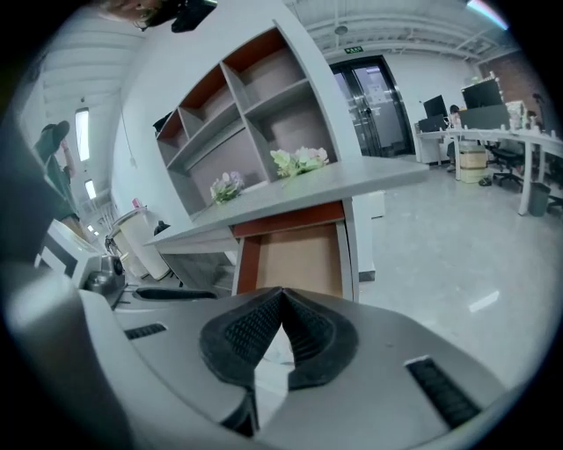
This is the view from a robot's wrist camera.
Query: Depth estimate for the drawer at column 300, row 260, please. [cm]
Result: Depth: 24 centimeters.
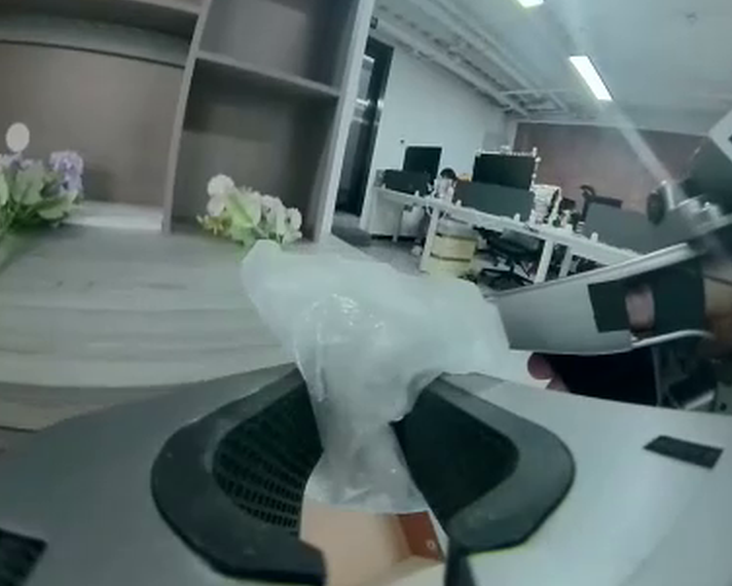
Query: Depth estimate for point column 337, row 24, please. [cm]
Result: Depth: 42 centimeters.
